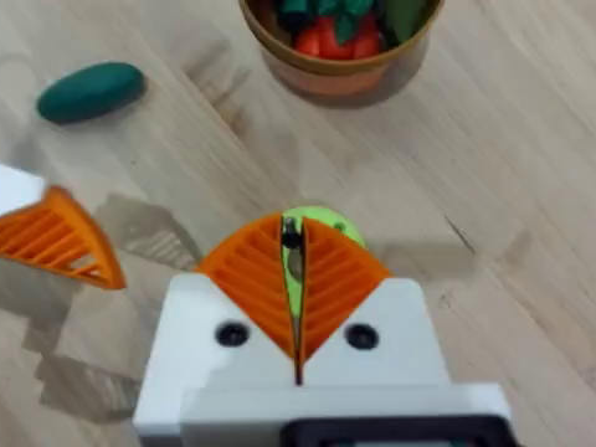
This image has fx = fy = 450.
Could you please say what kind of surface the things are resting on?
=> A light wooden surface
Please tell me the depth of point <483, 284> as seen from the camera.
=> About 0.372 m
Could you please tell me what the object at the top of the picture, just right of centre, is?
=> A brown bowl or pot
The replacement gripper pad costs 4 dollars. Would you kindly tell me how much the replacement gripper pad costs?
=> The replacement gripper pad costs 4 dollars.
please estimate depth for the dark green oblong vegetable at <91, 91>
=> About 0.352 m
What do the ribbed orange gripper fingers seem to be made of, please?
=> They seem to be made of plastic.
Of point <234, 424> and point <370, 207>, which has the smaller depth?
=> Point <234, 424>
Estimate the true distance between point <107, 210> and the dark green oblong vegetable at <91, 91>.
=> About 0.096 m
